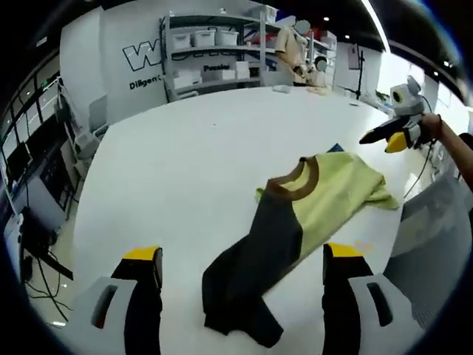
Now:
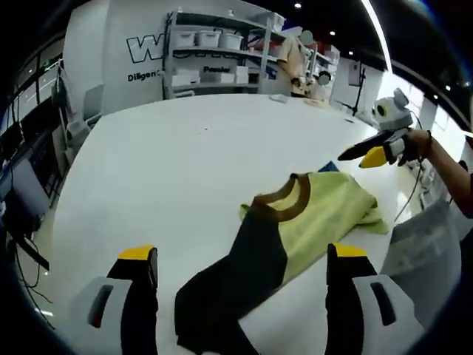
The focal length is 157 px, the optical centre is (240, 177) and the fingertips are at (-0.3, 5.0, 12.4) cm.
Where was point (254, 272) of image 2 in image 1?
[274, 246]
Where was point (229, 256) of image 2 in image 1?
[249, 235]
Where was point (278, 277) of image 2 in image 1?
[296, 251]
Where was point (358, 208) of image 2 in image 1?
[365, 185]
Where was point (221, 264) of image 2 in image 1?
[242, 243]
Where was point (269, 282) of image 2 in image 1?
[288, 256]
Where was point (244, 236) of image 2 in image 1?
[261, 216]
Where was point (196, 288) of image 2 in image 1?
[221, 267]
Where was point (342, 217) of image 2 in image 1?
[351, 195]
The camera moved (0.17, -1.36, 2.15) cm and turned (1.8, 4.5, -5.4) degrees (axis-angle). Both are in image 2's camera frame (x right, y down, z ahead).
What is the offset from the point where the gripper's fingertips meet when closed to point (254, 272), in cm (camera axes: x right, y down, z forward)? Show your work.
Match in image 1: (274, 246)
Lens distortion: too large to triangulate
Estimated depth: about 14.9 cm
Right of the camera: about 1.6 cm
Down from the camera: about 10.4 cm
Offset = (right, down, depth) - fingertips = (1.6, 10.4, 14.9) - (-0.3, 5.0, 12.4) = (1.9, 5.4, 2.5) cm
Would closing now pinch that exact spot? no
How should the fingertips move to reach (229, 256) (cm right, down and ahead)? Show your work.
Match in image 1: (249, 235)
Lens distortion: too large to triangulate
Estimated depth: about 16.7 cm
Right of the camera: about -1.2 cm
Down from the camera: about 9.2 cm
Offset = (right, down, depth) - fingertips = (-1.2, 9.2, 16.7) - (-0.3, 5.0, 12.4) = (-0.9, 4.2, 4.3) cm
Would closing now pinch that exact spot? no
